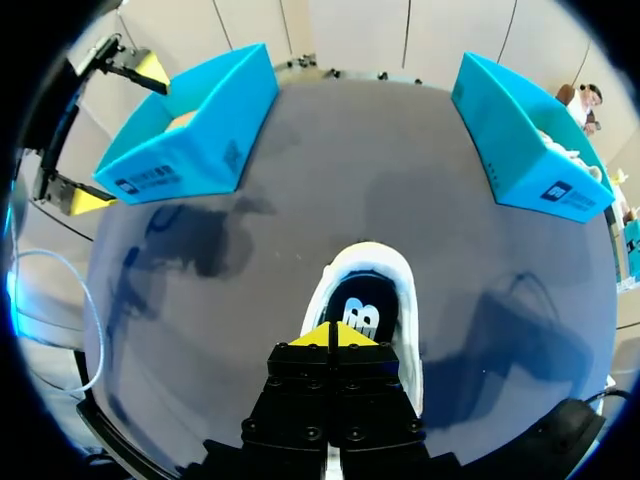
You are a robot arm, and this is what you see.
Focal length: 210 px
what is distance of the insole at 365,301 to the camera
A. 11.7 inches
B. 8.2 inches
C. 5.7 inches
C
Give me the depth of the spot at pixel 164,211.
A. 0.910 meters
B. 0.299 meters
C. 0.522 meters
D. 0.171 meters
B
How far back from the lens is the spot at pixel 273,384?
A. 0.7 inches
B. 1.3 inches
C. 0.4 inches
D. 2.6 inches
D
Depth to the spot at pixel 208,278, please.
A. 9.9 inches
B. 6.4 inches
A
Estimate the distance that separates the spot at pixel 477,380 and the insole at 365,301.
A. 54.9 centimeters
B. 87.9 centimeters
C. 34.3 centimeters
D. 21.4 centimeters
D
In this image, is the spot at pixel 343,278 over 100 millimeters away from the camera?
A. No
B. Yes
B
